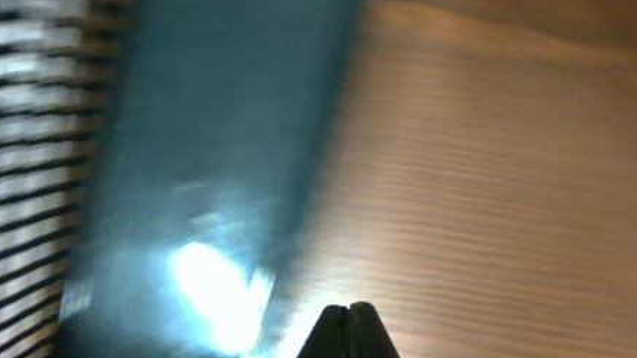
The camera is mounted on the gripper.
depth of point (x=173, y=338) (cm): 26
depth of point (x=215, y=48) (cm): 23
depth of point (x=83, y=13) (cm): 22
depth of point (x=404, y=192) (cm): 24
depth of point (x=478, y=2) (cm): 22
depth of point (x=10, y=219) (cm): 23
